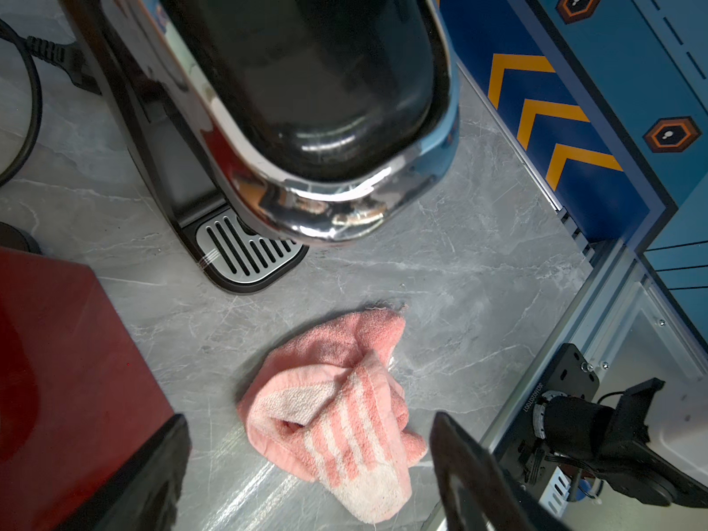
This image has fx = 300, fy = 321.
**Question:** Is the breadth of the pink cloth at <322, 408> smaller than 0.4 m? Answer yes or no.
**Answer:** yes

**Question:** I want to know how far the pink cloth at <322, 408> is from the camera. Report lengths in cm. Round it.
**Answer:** 27 cm

